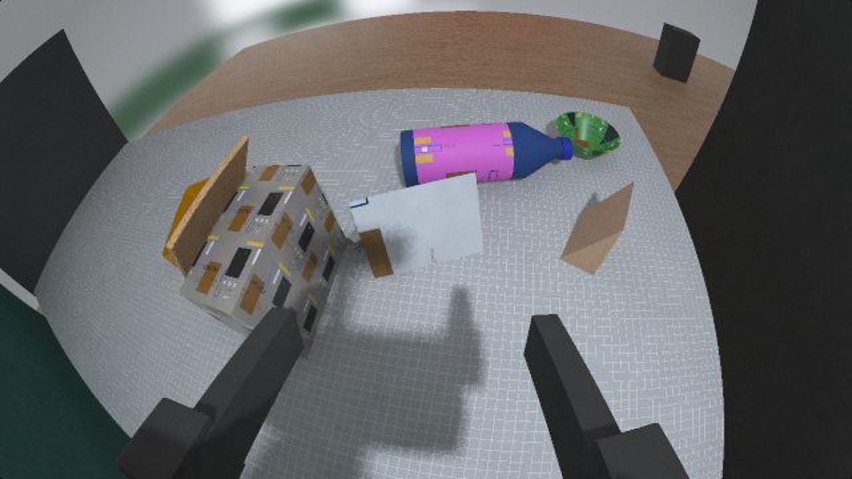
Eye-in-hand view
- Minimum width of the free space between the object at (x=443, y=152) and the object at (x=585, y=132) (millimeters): 5
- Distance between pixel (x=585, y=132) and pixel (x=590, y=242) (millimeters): 230
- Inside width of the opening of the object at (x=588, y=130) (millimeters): 94
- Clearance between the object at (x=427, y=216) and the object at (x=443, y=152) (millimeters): 48
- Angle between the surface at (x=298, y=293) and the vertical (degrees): 0
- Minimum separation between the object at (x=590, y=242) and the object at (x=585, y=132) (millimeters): 85
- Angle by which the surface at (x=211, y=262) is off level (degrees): 0
